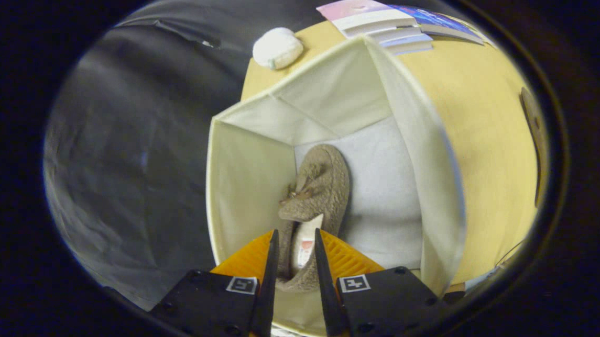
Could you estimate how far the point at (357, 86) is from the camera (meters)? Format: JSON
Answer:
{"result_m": 0.137}
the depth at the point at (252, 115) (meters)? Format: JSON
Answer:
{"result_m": 0.170}
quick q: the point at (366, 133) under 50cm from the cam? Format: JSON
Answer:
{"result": true}
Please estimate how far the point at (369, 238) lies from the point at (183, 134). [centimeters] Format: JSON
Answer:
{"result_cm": 59.6}
